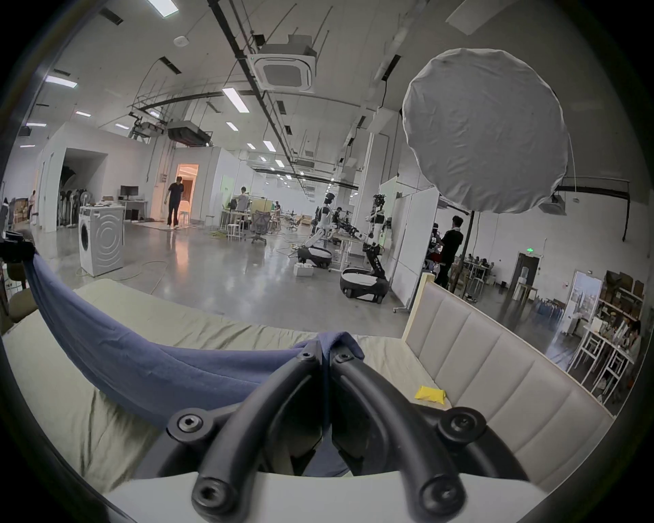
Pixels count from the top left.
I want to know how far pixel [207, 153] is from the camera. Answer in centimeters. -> 540.5 cm from the camera.
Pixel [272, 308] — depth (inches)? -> 79.8 in or so.
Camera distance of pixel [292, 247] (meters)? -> Maybe 5.277 m.
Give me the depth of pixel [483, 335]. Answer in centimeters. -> Estimated at 46.8 cm.
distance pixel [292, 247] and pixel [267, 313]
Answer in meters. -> Roughly 3.506 m.
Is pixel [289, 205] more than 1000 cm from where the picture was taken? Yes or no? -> no
